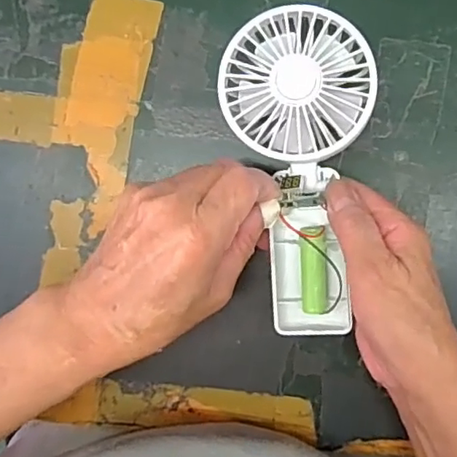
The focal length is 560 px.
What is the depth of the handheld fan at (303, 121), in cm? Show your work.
Opposite edges: (297, 5), (297, 337)
Actual size: about 19.1 cm
Size in the image = 337 - 5 = 332 px
Depth = focal length * actual size / size in the image = 560 * 19.1 / 332 = 32.2 cm
